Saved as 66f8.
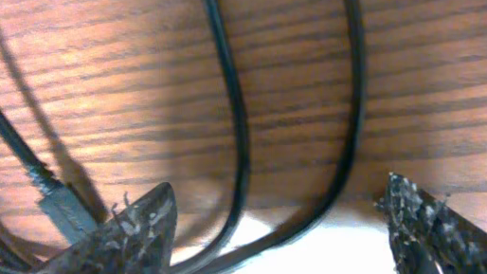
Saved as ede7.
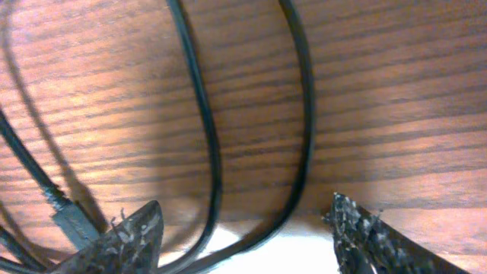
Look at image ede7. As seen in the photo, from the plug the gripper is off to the right.
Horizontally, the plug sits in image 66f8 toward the left.
